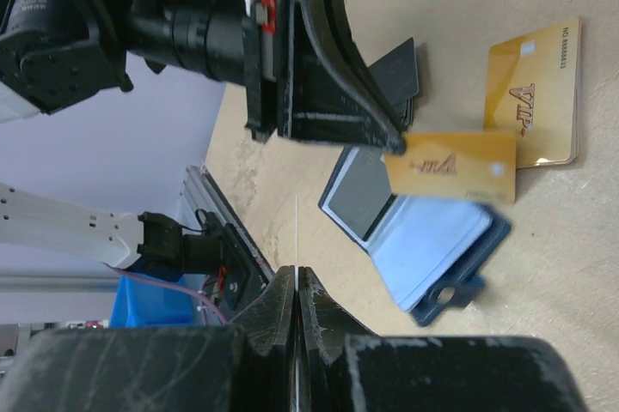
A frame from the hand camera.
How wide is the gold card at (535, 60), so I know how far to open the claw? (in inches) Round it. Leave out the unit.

2

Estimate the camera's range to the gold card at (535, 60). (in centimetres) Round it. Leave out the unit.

23

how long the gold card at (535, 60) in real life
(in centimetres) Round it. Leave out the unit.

9

